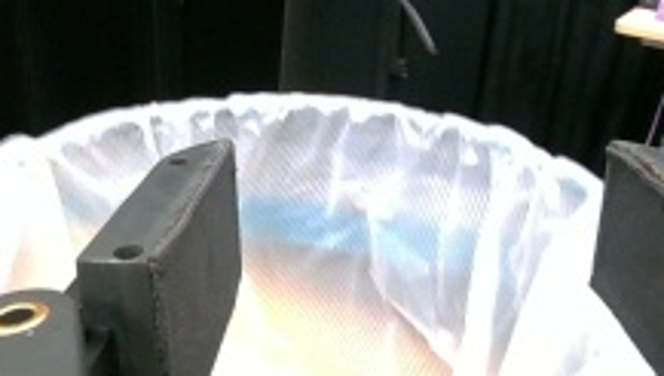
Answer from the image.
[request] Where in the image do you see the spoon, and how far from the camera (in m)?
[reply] Not in view.
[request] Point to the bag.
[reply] column 393, row 246
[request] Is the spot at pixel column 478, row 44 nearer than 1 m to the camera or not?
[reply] No.
